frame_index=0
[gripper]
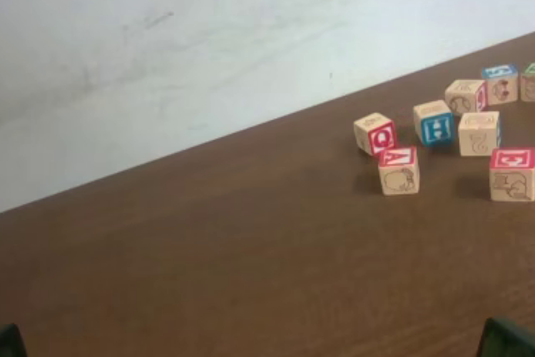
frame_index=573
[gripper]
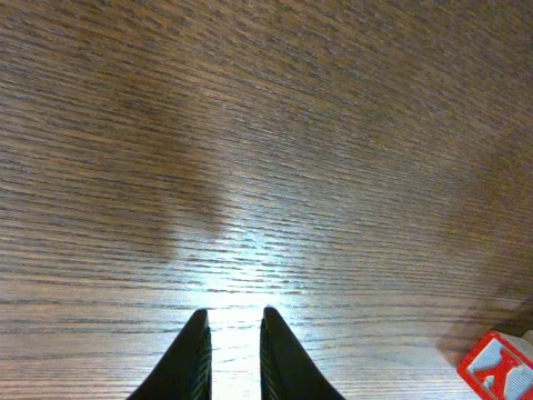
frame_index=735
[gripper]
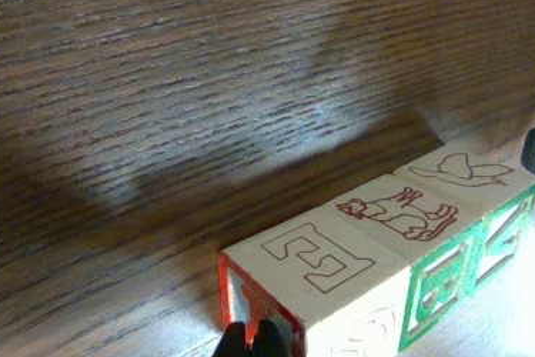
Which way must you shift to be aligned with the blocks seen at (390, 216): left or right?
Right.
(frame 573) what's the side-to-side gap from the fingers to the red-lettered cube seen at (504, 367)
Right 12.8 centimeters.
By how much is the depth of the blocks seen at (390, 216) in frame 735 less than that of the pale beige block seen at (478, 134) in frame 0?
28.9 centimeters.
